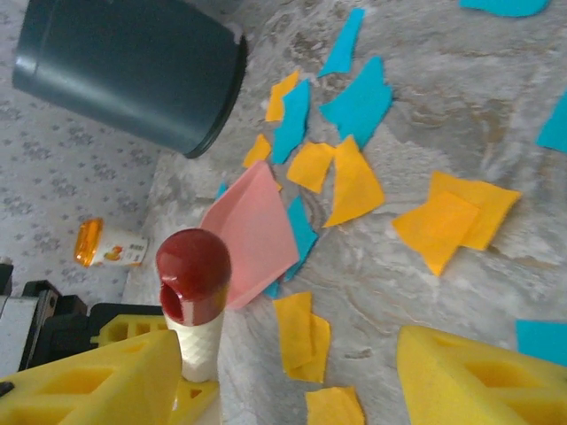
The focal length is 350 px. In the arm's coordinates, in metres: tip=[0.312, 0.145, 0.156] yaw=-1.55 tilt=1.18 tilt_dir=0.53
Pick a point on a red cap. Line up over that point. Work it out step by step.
Red cap: at (191, 258)
Where the gripper would land: (503, 364)
Error right in the picture ~ -0.014 m
Error up in the picture ~ 0.022 m
Picture right, in the arm's axes = (cos(yaw), sin(yaw)) = (cos(-1.55), sin(-1.55)) = (0.021, -1.000)
Picture up, in the arm's axes = (-sin(yaw), cos(yaw)) = (1.000, 0.021)
Move = error right * picture right + error up * picture up = -0.014 * (0.021, -1.000) + 0.022 * (1.000, 0.021) = (0.022, 0.014) m
Goal = tip + move = (0.312, 0.145) + (0.022, 0.014) = (0.334, 0.159) m
Distance to move = sqrt(0.022**2 + 0.014**2) = 0.026 m
Lined up before moving (within 0.02 m)? 0.026 >= 0.02, so no
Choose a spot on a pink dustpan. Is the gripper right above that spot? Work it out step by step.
Pink dustpan: at (246, 217)
Where the gripper would land: (503, 364)
Error right in the picture ~ -0.226 m
Error up in the picture ~ 0.177 m
Picture right, in the arm's axes = (cos(yaw), sin(yaw)) = (cos(-1.55), sin(-1.55)) = (0.021, -1.000)
Picture up, in the arm's axes = (-sin(yaw), cos(yaw)) = (1.000, 0.021)
Move = error right * picture right + error up * picture up = -0.226 * (0.021, -1.000) + 0.177 * (1.000, 0.021) = (0.172, 0.230) m
Goal = tip + move = (0.312, 0.145) + (0.172, 0.230) = (0.484, 0.375) m
Distance to move = sqrt(0.172**2 + 0.230**2) = 0.287 m
Lined up (within 0.02 m)? 0.287 >= 0.02, so no
